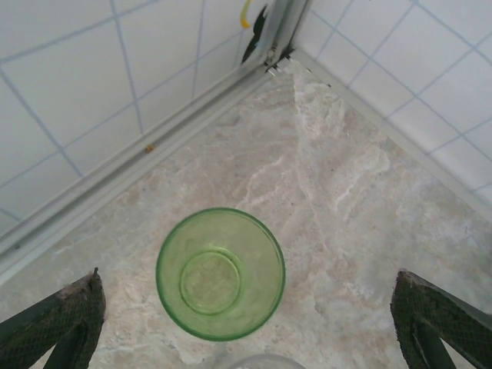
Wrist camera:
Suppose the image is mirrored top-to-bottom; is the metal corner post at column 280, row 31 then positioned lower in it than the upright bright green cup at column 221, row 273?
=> yes
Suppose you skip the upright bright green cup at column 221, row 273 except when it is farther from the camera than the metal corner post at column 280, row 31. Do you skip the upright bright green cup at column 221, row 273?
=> yes
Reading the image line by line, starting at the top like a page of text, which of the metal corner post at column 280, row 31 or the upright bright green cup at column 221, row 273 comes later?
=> the upright bright green cup
